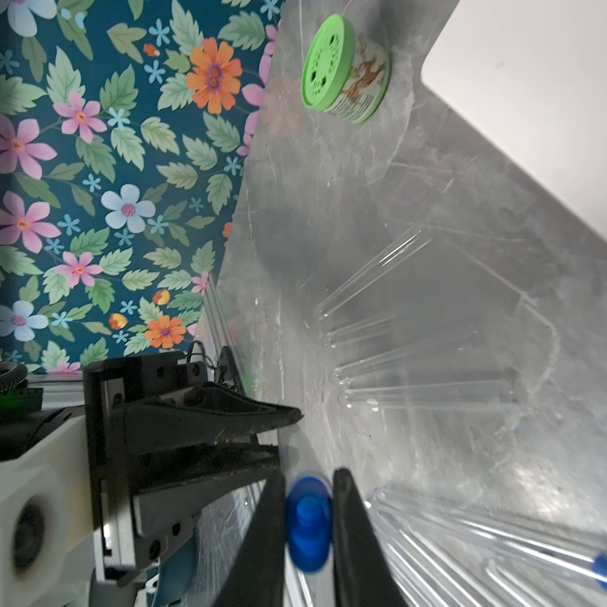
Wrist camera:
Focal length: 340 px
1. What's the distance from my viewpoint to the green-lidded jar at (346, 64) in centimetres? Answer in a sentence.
The depth of the green-lidded jar at (346, 64) is 27 centimetres.
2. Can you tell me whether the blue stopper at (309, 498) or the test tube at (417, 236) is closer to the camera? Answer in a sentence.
Looking at the blue stopper at (309, 498) and the test tube at (417, 236), the camera sits closer to the blue stopper.
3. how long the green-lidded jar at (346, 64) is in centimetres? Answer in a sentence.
In real life, the green-lidded jar at (346, 64) is about 8 centimetres long.
